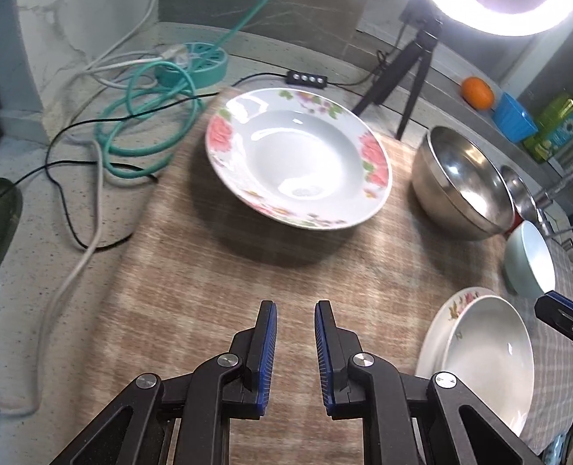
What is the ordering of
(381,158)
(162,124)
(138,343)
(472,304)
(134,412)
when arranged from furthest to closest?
(162,124)
(381,158)
(472,304)
(138,343)
(134,412)

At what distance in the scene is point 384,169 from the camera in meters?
0.253

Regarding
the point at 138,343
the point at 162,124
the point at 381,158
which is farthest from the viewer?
the point at 162,124

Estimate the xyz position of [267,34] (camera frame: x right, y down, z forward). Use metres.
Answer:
(-0.036, -0.341, 0.373)

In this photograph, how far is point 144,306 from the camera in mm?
173

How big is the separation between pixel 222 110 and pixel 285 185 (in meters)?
0.096

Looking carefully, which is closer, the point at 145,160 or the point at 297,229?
the point at 297,229

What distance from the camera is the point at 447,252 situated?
0.266 metres

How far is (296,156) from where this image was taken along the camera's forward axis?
0.878 ft

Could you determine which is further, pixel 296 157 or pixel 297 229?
pixel 296 157

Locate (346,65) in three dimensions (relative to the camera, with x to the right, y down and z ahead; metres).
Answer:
(0.099, -0.287, 0.390)

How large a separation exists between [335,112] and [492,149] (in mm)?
413

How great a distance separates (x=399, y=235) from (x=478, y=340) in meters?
0.150

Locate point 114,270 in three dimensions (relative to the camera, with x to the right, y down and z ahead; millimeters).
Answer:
(-155, 33, 206)

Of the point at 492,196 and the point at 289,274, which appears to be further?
the point at 492,196

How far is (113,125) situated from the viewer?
27.4 centimetres

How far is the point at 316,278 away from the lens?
0.715ft

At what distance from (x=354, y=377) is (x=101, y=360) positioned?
176 millimetres

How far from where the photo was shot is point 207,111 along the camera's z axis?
0.868ft

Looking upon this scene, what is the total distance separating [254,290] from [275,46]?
40.4 centimetres

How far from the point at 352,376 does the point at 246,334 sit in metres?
0.042

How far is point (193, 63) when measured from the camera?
32.2 cm

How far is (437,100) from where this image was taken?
406 millimetres
